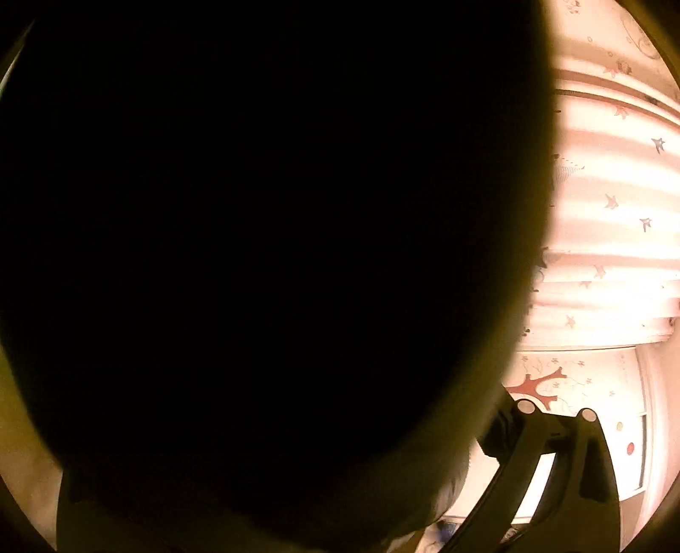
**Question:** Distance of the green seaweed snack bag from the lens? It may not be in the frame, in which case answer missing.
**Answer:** missing

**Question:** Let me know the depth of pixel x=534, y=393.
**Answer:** 1.35m

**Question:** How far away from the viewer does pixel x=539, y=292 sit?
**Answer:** 1.14m

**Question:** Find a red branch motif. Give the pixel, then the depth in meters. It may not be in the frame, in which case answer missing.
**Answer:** x=525, y=388, 1.41m

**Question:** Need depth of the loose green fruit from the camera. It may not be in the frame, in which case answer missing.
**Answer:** missing

